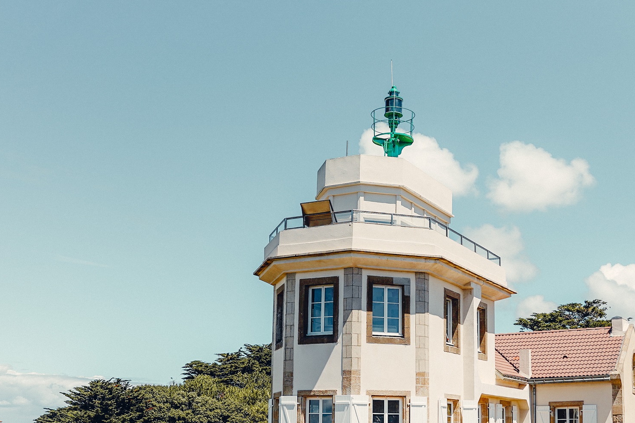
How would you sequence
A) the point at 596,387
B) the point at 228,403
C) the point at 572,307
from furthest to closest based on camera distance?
the point at 572,307 > the point at 228,403 > the point at 596,387

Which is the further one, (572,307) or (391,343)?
(572,307)

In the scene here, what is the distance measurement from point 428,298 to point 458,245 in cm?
263

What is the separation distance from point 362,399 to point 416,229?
5.37 meters

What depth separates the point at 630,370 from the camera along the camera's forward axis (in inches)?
1165

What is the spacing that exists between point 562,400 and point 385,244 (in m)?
11.1

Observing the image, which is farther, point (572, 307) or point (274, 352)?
point (572, 307)

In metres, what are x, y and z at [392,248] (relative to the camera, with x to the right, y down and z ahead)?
(2.25, 1.13, 23.30)

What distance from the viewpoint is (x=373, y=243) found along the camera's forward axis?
76.2 feet

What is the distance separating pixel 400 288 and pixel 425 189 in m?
5.24

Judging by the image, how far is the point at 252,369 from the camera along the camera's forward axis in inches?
2403

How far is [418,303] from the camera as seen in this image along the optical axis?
23.4m

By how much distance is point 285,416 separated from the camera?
23054mm

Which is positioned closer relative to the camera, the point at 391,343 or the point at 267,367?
the point at 391,343

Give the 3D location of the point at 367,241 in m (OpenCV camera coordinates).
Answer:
(1.51, 0.92, 23.18)

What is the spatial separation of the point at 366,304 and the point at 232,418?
25.3m

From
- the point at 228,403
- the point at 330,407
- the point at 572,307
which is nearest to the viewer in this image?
the point at 330,407

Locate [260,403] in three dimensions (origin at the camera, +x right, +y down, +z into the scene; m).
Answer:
(-3.54, 12.36, 50.82)

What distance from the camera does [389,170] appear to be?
2639 centimetres

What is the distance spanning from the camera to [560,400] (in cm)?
2897

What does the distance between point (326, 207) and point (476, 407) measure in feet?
26.3

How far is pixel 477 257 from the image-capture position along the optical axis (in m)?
26.5

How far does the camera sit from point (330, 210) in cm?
2538
